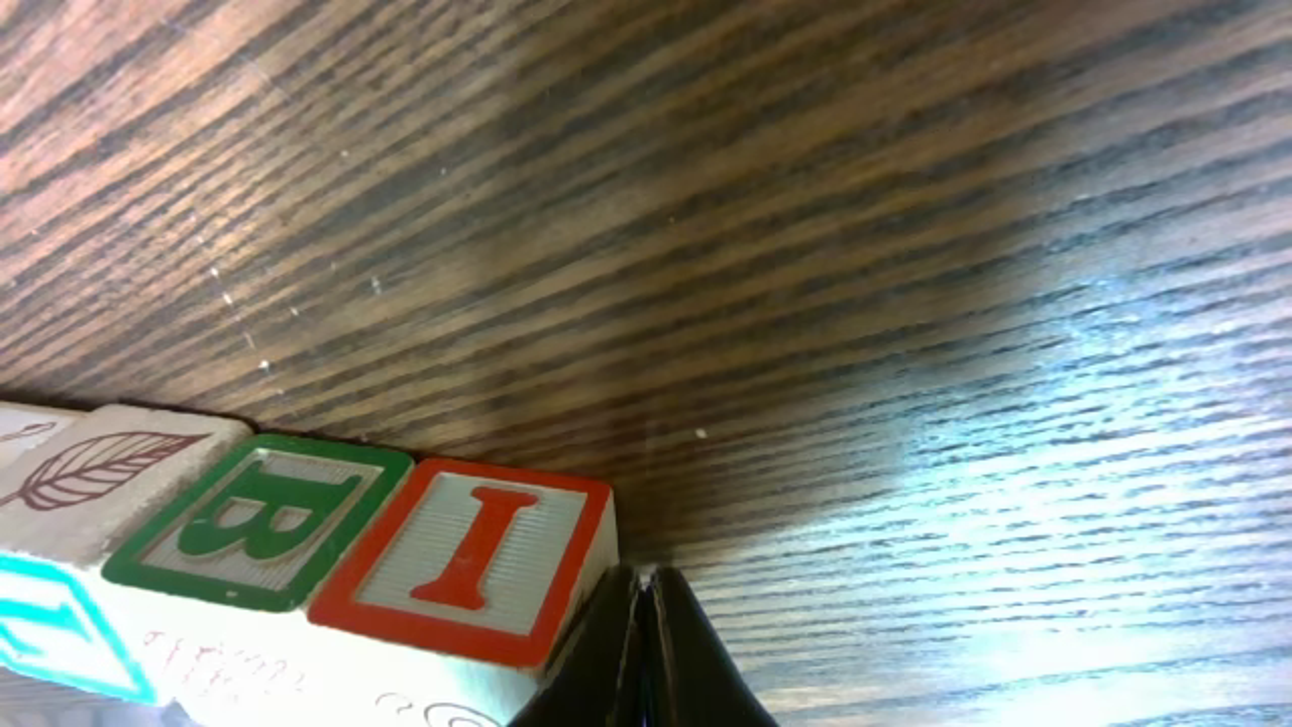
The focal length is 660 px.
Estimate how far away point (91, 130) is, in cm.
8.2
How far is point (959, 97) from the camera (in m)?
0.06
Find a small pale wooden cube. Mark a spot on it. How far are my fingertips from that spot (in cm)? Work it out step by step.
Where the fingertips would meet: at (638, 601), depth ≈ 9.5 cm
Small pale wooden cube: at (87, 483), depth ≈ 9.7 cm
Forward = object depth - fingertip depth = 9.7 - 9.5 = 0.2 cm
Right of the fingertips ≈ -8.2 cm
Down from the fingertips ≈ -1.6 cm
Total distance = √(forward² + right² + down²) = √(0.2² + (-8.2)² + (-1.6)²) = 8.4 cm
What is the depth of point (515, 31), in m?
0.06
